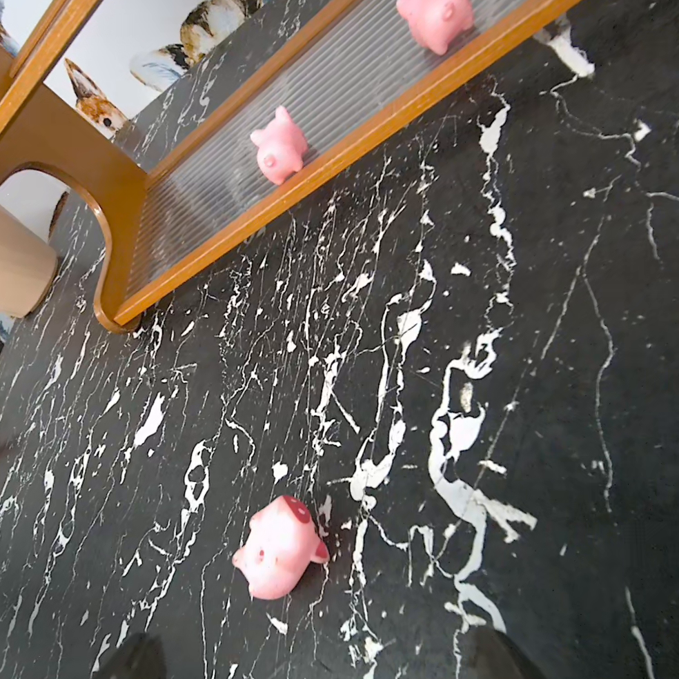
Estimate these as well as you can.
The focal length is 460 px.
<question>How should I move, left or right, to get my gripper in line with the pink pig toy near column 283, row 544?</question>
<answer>Left, as far as I can tell.</answer>
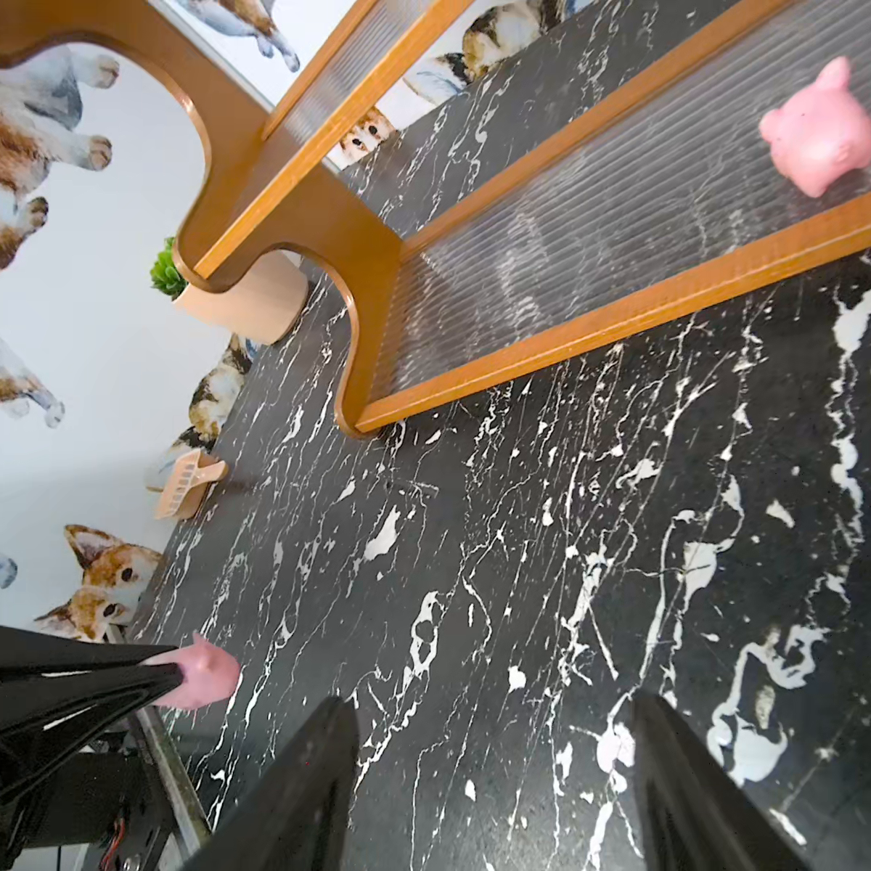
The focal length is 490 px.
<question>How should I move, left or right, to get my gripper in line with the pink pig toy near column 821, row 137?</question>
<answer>Right, as far as I can tell.</answer>
